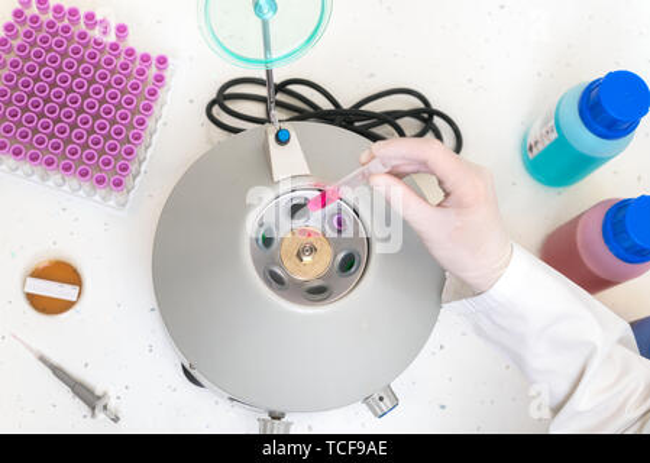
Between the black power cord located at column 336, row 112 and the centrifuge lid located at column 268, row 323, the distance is 227 millimeters.
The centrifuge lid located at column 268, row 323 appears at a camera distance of 617 millimeters.
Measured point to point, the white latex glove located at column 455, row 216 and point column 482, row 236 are 27 millimeters apart.
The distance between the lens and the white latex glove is 644 millimeters.
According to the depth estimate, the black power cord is 755 millimeters from the camera.
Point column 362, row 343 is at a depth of 629 millimeters.
